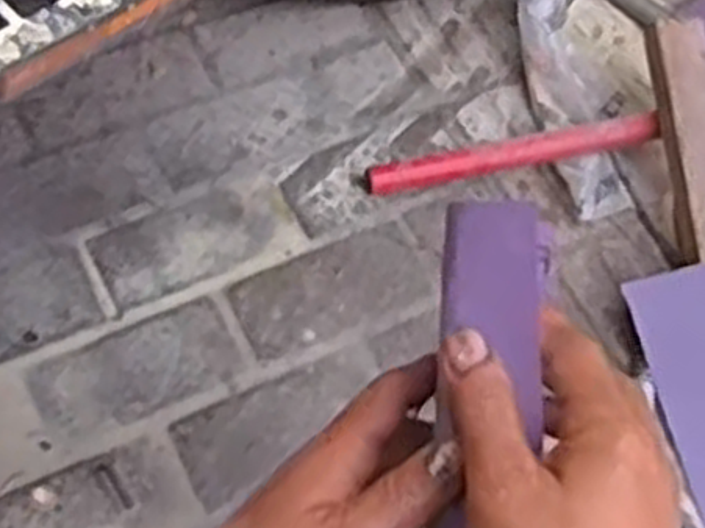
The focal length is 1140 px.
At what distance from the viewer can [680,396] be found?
3.420ft

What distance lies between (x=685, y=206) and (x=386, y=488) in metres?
0.724

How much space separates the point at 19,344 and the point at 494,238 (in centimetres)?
65.5

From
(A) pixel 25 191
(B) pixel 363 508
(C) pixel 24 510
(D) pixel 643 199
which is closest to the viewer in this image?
(B) pixel 363 508

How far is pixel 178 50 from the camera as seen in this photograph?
1186 mm

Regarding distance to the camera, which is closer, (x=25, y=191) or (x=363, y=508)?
(x=363, y=508)

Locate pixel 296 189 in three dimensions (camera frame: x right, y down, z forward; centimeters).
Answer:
(-5.6, -7.4, 112.6)

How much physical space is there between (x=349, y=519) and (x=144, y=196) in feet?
2.236

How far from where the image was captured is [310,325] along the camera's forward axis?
3.458 ft

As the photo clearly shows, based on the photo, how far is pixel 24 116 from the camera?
114.0cm

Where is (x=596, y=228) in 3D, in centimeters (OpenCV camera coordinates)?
(24.0, -3.6, 114.8)

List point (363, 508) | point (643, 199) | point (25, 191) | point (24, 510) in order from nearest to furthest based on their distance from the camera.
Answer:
point (363, 508)
point (24, 510)
point (25, 191)
point (643, 199)

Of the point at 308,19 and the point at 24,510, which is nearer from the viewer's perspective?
the point at 24,510

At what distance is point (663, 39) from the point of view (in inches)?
44.09

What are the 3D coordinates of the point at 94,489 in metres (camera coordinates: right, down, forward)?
(-0.217, 0.189, 0.964)

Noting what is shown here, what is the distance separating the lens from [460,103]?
120.6 cm

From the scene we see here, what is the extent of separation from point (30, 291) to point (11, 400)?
4.08 inches

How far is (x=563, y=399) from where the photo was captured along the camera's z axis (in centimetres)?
46.6

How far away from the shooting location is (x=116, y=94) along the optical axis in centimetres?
115.0

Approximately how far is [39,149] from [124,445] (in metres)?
0.319

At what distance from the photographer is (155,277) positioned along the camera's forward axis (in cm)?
106.0

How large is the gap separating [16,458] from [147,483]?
0.114m
